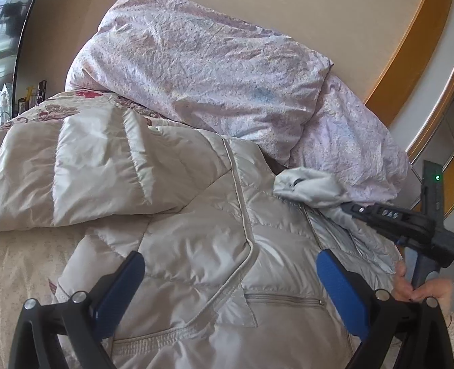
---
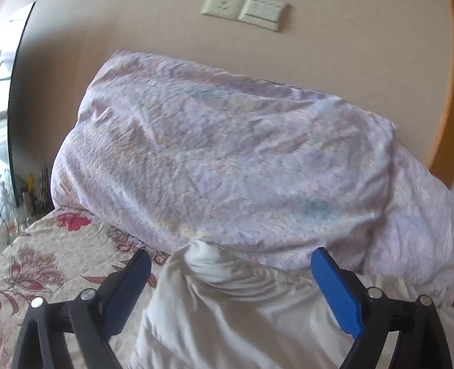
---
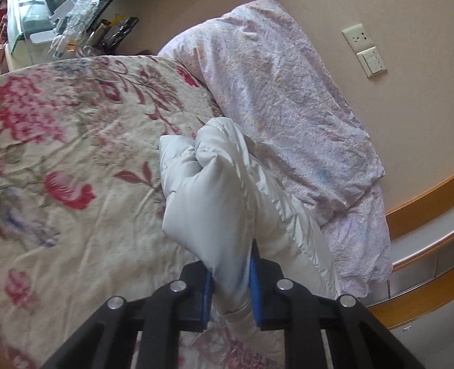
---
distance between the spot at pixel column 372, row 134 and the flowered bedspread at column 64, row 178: 765 mm
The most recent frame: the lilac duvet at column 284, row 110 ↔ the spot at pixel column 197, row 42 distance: 261 mm
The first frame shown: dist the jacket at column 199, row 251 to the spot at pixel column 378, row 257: 428 mm
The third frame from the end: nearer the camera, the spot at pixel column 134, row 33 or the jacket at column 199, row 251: the jacket at column 199, row 251
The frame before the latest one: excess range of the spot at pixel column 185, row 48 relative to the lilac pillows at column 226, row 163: 73 mm
